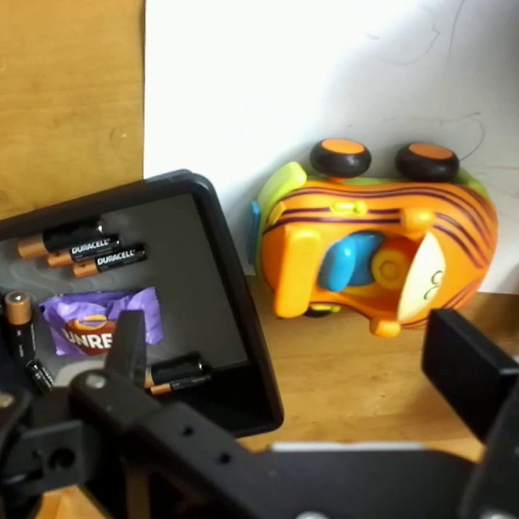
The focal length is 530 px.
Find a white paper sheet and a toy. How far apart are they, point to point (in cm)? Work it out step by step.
White paper sheet: at (386, 73), depth ≈ 25.1 cm
Toy: at (373, 246), depth ≈ 25.0 cm
Gap across the image ≈ 8.3 cm
Depth gap = 25.1 − 25.0 = 0.1 cm
Distance = √(gap across the image² + depth gap²) = √(8.3² + 0.1²) = 8.3 cm
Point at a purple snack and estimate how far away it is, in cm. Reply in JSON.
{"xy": [81, 314], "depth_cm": 30.4}
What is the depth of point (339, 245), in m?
0.242
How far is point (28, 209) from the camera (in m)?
0.295
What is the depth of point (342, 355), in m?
0.350
